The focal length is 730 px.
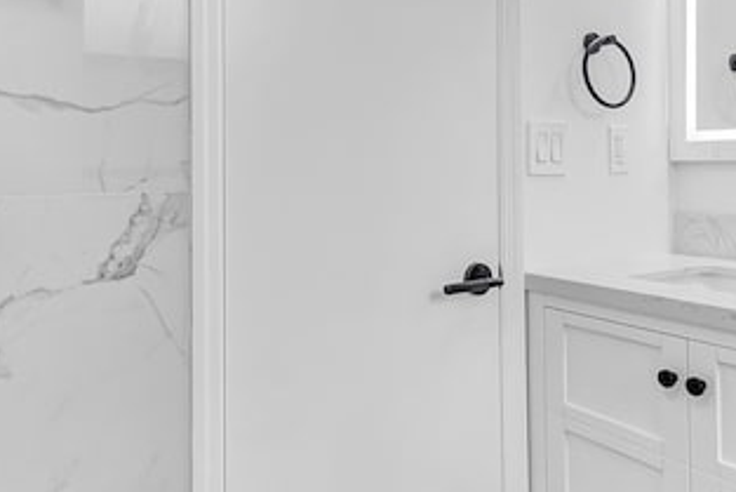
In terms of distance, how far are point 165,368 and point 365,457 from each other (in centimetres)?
45

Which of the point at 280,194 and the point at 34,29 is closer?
the point at 34,29

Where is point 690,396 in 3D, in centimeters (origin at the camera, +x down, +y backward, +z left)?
(26, -131, -56)

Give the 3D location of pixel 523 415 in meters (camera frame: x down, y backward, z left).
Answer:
(0.36, -1.63, -0.34)

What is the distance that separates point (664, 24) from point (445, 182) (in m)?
0.86

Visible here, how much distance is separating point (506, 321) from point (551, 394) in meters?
0.18

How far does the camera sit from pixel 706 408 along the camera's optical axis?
1278mm

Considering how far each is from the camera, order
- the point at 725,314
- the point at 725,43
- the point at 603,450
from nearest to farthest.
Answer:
1. the point at 725,314
2. the point at 603,450
3. the point at 725,43

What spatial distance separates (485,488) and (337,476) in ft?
1.25

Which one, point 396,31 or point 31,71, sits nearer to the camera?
point 31,71

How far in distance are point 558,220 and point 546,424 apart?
0.45 metres

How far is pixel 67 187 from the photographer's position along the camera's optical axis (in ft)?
3.38

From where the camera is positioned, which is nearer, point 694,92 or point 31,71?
point 31,71

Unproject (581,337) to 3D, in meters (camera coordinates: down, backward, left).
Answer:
(0.18, -1.52, -0.44)

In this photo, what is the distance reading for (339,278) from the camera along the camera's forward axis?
52.7 inches

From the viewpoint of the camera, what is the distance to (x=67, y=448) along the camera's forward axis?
1063 mm

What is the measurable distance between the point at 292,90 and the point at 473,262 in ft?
1.78

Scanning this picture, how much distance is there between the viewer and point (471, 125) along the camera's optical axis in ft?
4.93

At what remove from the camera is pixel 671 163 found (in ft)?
6.31

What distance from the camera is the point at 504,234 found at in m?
1.58

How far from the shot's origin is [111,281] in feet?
3.54

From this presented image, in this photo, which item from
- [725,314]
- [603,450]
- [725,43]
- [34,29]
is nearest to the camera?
[34,29]

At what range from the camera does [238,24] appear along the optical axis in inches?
46.2
